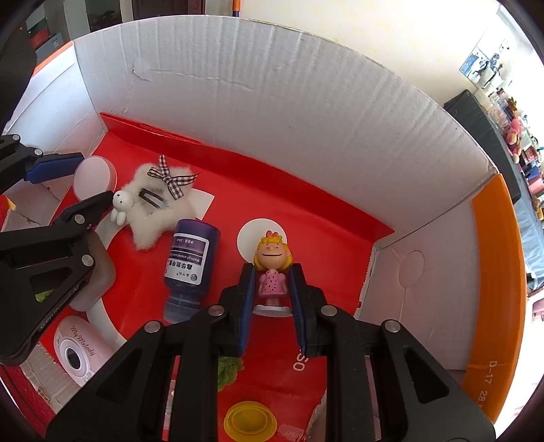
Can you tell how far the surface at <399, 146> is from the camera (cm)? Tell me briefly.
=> 7.7 cm or so.
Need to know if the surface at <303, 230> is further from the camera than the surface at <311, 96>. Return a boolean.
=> True
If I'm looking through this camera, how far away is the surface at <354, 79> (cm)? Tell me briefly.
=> Around 6.3 cm.
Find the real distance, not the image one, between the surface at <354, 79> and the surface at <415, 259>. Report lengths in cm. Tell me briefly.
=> About 10.3 cm, straight-line.
